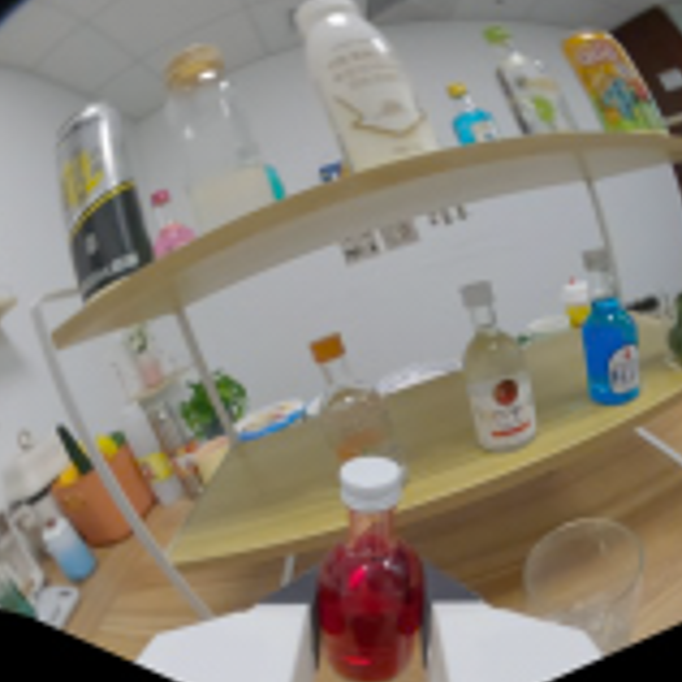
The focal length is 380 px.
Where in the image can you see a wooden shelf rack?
(399,192)

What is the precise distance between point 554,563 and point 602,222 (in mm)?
363

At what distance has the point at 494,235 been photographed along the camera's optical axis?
75.40 inches

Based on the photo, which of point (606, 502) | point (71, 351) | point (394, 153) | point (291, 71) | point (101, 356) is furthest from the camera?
point (291, 71)

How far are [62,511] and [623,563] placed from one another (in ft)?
2.850

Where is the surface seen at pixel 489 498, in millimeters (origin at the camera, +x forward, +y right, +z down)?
(384, 171, 179)

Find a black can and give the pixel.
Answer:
(105, 222)

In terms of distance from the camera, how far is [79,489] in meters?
0.524

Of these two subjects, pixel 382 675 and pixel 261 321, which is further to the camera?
pixel 261 321

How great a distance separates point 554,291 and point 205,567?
224.9cm

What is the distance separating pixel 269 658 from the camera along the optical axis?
0.058 meters

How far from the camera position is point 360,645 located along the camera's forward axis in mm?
87

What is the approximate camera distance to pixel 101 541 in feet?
1.823

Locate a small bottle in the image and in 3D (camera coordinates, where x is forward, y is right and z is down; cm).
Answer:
[369,597], at (8.7, 0.7, 7.1)

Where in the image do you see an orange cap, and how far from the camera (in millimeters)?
(330,347), 202 millimeters

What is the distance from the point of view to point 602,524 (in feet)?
0.452

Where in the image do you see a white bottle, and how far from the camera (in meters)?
(364, 75), 0.162 meters

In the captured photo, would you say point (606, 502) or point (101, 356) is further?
point (101, 356)

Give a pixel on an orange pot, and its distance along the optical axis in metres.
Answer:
[101,502], 0.542 metres

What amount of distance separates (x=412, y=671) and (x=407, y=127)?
365 mm

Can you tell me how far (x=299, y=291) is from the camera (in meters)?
1.996

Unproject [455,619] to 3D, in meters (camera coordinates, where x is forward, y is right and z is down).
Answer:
(0.072, 0.028, 0.069)

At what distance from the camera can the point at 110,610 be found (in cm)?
35.9
